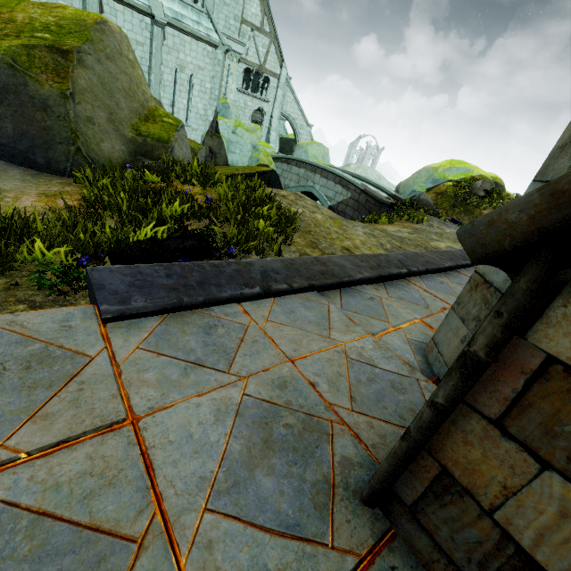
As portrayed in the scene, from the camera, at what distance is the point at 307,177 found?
775 inches

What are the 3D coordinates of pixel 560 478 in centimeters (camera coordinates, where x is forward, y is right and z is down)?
(89, 86, 60)

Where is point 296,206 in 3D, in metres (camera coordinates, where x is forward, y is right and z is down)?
(6.43, 0.25, -1.78)

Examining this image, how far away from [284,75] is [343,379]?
3112 centimetres

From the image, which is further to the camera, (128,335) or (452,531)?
(128,335)

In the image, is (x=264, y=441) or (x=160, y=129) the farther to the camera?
(x=160, y=129)

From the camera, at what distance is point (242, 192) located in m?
5.12

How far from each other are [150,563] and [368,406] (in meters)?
1.47

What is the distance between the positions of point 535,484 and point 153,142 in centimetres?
914

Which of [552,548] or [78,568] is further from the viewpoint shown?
[78,568]

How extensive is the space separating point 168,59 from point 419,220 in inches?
702

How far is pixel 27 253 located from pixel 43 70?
5812 millimetres

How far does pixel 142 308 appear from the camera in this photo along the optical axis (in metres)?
2.16

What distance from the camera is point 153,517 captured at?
1.18 m

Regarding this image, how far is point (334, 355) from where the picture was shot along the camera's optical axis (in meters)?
2.42

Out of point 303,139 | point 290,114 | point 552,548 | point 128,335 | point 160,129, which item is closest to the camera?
point 552,548

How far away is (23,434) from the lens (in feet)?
4.23

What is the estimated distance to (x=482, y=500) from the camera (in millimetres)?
1064

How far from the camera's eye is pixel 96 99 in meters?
6.59

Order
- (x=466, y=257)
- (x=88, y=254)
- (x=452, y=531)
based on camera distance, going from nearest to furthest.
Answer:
(x=452, y=531)
(x=88, y=254)
(x=466, y=257)

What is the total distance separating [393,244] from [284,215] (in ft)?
10.1

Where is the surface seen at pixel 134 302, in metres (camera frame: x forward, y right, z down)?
(2.18, -1.15, 0.13)

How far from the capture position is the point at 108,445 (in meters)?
1.36
